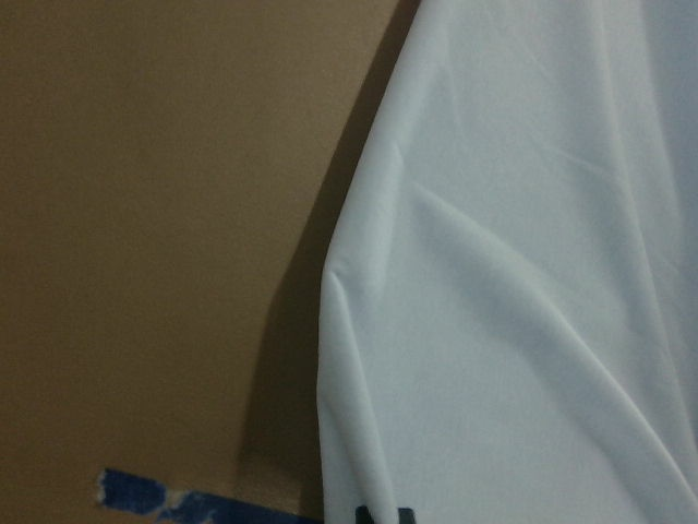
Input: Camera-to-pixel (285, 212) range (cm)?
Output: 17.4 cm
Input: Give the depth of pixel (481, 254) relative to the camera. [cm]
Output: 21.0 cm
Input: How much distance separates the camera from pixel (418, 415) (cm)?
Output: 19.2 cm
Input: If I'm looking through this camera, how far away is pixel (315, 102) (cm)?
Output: 18.2 cm
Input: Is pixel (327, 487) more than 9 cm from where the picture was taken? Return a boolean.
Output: true
